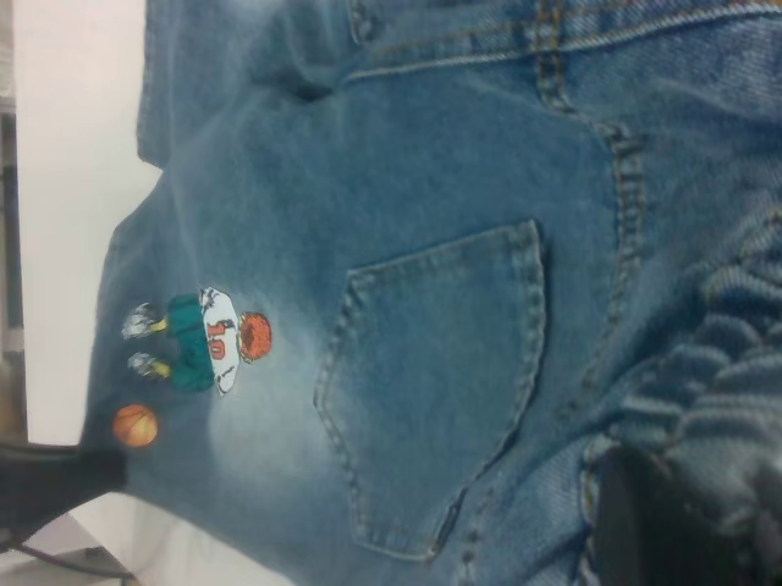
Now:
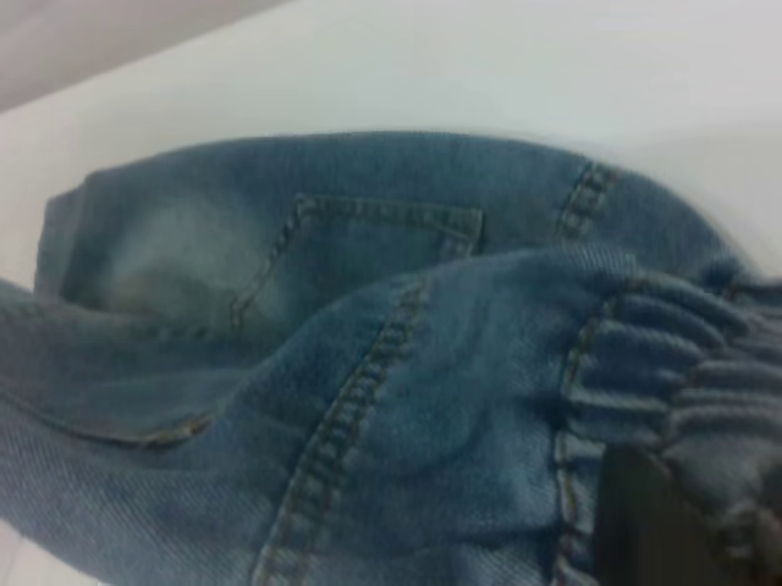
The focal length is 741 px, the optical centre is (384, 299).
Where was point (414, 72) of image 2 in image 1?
out of view
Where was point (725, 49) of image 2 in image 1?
out of view
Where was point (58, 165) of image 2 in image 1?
out of view
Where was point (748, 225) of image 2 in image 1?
out of view
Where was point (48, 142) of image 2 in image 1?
out of view
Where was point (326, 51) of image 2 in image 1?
out of view
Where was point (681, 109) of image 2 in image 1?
out of view
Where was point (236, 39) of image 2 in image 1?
out of view
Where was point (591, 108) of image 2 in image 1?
out of view
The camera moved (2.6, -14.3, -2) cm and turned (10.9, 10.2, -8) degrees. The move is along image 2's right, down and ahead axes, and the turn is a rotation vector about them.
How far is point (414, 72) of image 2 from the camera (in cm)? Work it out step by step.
Match in image 1: out of view, so can't triangulate
Depth by eye: about 35.1 cm
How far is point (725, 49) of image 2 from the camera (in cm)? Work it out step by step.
Match in image 1: out of view, so can't triangulate
Depth by eye: about 25.3 cm
